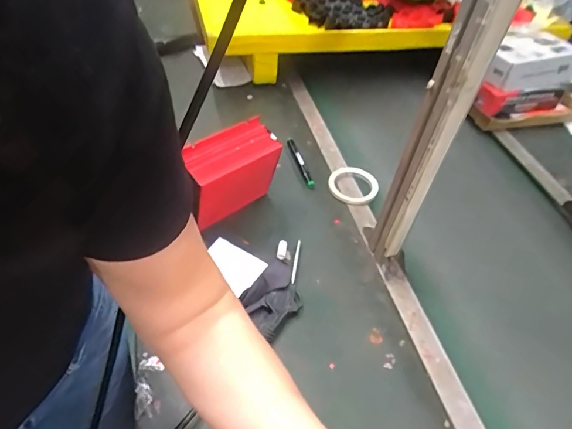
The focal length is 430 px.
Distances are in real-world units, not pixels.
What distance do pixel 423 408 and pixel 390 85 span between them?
772 millimetres

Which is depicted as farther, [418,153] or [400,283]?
[400,283]

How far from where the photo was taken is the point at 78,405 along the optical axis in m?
0.559

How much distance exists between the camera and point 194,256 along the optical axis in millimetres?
307

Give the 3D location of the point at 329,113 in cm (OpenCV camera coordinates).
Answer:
(11.0, -25.3, 107.7)

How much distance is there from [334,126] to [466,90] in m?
0.633

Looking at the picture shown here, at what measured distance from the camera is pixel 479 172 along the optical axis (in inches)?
34.72

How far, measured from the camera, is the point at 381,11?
1018mm

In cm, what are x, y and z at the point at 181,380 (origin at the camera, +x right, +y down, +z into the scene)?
(-8.2, 13.1, 33.8)

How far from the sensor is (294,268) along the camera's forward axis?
704 mm

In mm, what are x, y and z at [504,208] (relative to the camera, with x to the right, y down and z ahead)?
(434, -11, 853)

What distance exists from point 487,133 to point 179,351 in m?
0.918

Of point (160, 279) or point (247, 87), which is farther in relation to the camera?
point (247, 87)

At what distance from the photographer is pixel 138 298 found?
30.3cm

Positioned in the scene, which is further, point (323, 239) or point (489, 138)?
point (489, 138)

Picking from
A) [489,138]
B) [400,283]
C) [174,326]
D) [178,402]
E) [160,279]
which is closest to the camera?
[160,279]

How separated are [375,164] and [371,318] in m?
0.508

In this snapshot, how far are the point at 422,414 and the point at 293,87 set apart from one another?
75.8 cm

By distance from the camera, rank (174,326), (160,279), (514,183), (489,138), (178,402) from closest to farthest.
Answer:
1. (160,279)
2. (174,326)
3. (178,402)
4. (514,183)
5. (489,138)

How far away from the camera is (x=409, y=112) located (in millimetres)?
1099

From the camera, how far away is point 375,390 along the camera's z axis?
588 millimetres

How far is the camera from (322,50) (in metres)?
0.943

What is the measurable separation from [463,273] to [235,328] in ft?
2.359
